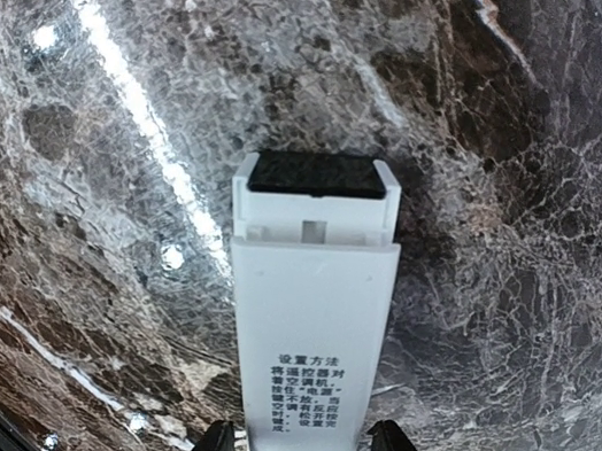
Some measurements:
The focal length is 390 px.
**Which one's further back, point (280, 246) or point (377, 445)?
Options: point (280, 246) | point (377, 445)**
point (377, 445)

**Which one's further back, point (369, 162) or point (177, 288)?
Options: point (369, 162) | point (177, 288)**
point (177, 288)

**Compute the depth of point (521, 106) in camera coordinates.
Options: 80 millimeters | 57 millimeters | 162 millimeters | 114 millimeters**
80 millimeters

